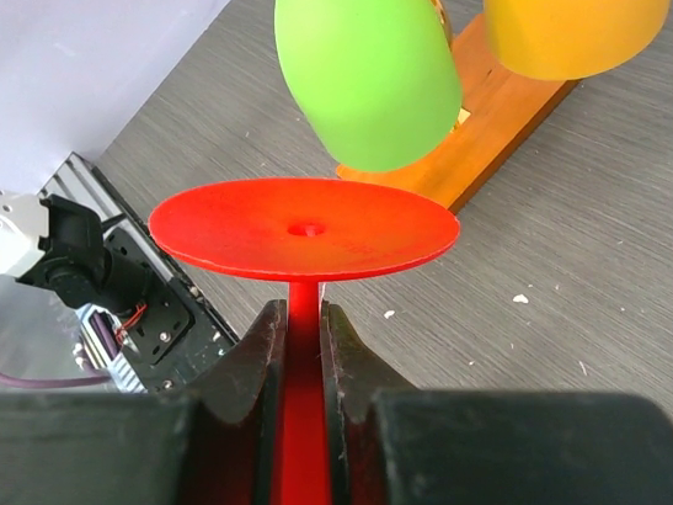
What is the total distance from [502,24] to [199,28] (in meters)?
0.603

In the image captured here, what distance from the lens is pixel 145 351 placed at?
50.9 centimetres

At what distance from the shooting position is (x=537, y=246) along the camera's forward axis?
0.393 m

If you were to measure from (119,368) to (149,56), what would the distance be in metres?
0.473

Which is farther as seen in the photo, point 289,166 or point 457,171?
point 289,166

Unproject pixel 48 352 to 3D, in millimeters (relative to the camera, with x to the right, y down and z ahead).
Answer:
(-363, 126, 586)

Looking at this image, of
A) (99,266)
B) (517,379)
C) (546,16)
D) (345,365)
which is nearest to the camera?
(345,365)

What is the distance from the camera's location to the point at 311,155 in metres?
0.526

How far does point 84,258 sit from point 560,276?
41.2 cm

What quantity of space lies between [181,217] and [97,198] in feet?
2.036

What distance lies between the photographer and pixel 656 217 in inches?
14.41

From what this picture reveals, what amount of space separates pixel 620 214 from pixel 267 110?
390mm

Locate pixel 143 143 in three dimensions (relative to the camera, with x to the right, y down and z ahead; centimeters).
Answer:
(-27.2, -15.3, 66.5)

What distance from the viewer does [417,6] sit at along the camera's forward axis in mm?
207

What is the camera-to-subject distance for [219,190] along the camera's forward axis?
136 mm

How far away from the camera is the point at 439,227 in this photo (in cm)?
12.0

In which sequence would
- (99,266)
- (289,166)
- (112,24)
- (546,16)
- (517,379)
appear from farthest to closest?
1. (112,24)
2. (289,166)
3. (99,266)
4. (517,379)
5. (546,16)

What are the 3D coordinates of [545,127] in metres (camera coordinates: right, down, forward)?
(0.181, -0.108, 0.428)

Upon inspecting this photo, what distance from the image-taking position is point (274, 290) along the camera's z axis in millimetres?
479

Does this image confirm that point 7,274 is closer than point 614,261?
No

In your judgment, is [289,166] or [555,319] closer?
[555,319]

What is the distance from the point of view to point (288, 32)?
0.678 feet

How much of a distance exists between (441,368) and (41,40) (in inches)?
25.70
